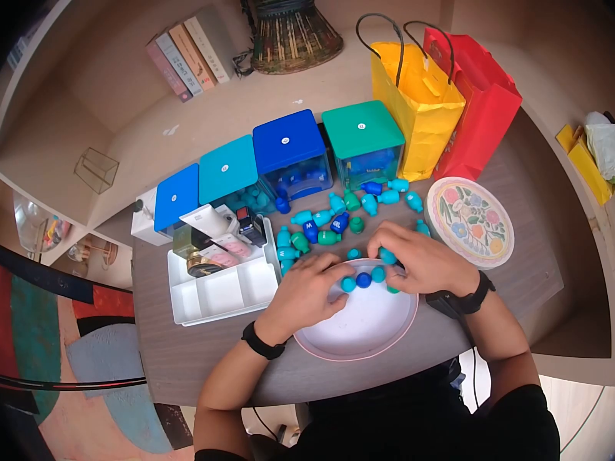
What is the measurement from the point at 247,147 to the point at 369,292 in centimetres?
34.2

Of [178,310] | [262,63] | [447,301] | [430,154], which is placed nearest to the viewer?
[447,301]

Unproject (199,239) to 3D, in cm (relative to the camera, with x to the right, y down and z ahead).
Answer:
(-20.2, 1.7, 40.9)

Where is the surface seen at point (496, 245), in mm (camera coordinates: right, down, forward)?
(347, 27, 334)

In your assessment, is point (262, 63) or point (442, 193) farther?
point (262, 63)

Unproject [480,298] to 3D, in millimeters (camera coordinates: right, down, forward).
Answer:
(233, 92, 249)

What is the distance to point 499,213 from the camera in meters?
0.348

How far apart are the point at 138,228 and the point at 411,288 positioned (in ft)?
1.869

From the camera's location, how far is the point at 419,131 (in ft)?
1.010

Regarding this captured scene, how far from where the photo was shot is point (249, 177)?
38.7cm

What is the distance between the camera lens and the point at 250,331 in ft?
1.072

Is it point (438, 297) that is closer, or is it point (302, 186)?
point (438, 297)

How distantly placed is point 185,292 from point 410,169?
0.544 metres

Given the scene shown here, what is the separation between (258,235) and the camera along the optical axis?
420mm

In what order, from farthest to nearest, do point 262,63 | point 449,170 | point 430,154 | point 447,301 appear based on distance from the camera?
1. point 262,63
2. point 449,170
3. point 430,154
4. point 447,301

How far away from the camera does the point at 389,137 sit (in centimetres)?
36.0

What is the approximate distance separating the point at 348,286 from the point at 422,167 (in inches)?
10.23

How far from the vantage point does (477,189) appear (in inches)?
14.81

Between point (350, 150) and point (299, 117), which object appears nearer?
point (350, 150)

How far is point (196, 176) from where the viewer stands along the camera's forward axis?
424mm

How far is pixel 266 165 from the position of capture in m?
0.391

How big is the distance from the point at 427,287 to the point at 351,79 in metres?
0.519

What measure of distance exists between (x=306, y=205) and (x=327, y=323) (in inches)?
9.01
